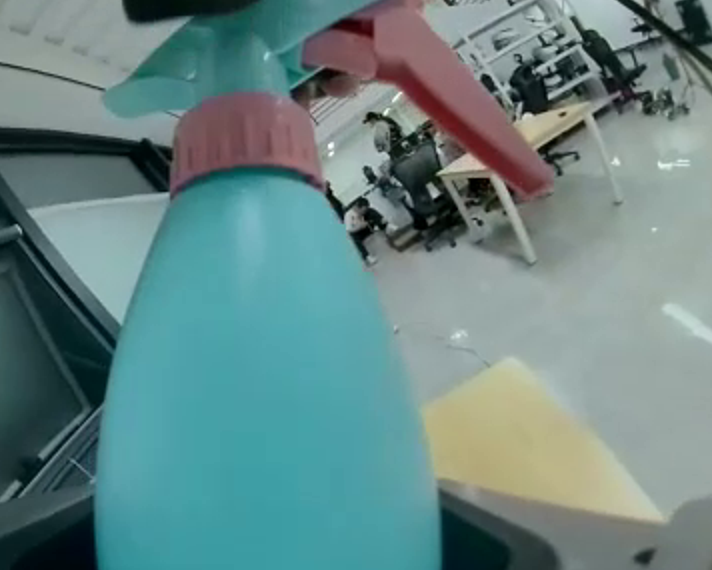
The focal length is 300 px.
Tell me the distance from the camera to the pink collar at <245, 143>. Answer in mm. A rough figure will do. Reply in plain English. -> The range from the camera to the pink collar at <245, 143> is 69 mm.
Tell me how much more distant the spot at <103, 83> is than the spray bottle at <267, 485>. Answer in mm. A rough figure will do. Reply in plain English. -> The depth gap between the spray bottle at <267, 485> and the farther spot at <103, 83> is 1351 mm.
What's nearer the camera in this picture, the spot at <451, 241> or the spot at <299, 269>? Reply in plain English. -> Measured from the camera, the closer of the spot at <451, 241> and the spot at <299, 269> is the spot at <299, 269>.
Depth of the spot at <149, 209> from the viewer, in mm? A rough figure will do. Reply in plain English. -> The distance from the camera to the spot at <149, 209> is 1798 mm.
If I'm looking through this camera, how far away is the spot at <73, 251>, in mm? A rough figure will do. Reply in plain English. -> The distance between the camera and the spot at <73, 251> comes out to 1040 mm.
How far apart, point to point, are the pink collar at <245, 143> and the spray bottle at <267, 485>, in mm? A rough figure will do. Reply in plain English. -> Measured in 3D, the distance from the pink collar at <245, 143> to the spray bottle at <267, 485> is 75 mm.
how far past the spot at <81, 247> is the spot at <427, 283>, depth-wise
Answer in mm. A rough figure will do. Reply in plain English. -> The extra depth of the spot at <427, 283> over the spot at <81, 247> is 1843 mm.
